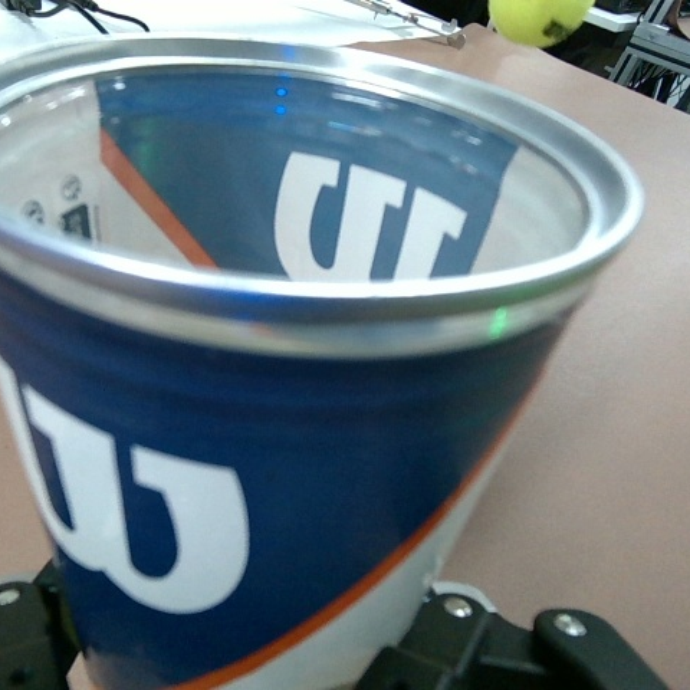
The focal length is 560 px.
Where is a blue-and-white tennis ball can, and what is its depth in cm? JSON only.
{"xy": [247, 473], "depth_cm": 6.7}
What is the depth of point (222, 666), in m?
0.085
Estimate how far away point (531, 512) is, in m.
0.278
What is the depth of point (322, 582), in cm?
7.6
